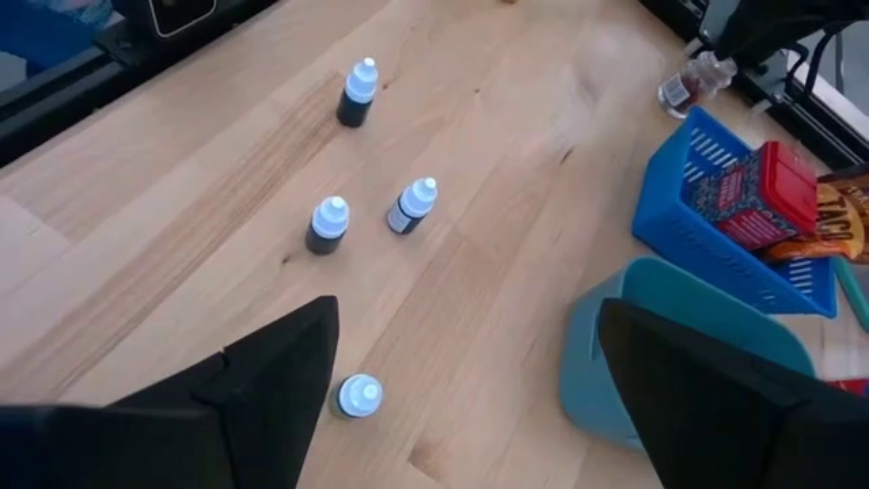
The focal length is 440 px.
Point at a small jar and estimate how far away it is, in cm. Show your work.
Position in the image: (704, 75)
Edges: (684, 66), (709, 98)
Apparent size = √((709 - 684)² + (98 - 66)²) = 41 px
Real size ≈ 3.9 cm
Depth = focal length × real size / apparent size = 440 × 3.9 / 41 = 41.9 cm
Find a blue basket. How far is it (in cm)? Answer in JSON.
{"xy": [789, 287], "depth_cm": 30.2}
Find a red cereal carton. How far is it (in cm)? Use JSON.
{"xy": [755, 198], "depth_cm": 29.4}
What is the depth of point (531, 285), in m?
0.292
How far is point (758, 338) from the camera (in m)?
0.289
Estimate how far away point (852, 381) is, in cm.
33.0
